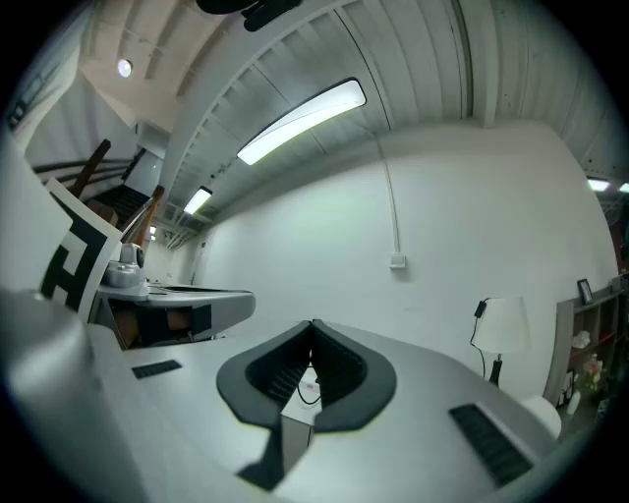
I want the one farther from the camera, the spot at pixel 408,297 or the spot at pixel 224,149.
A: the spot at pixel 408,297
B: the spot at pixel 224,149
B
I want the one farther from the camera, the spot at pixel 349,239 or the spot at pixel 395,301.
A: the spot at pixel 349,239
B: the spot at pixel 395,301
A
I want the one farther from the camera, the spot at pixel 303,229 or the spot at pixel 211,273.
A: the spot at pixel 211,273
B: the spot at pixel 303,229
A
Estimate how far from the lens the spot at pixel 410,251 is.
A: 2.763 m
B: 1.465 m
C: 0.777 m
C
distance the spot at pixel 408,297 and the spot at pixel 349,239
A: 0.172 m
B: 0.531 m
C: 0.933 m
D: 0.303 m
B
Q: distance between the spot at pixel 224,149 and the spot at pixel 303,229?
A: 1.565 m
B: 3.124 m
A
